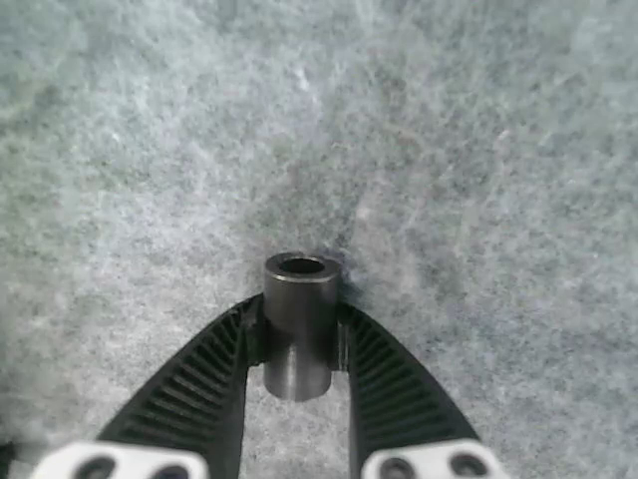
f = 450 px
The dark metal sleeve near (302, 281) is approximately 0.7 inches in width.
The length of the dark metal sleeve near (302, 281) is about 1.4 inches.
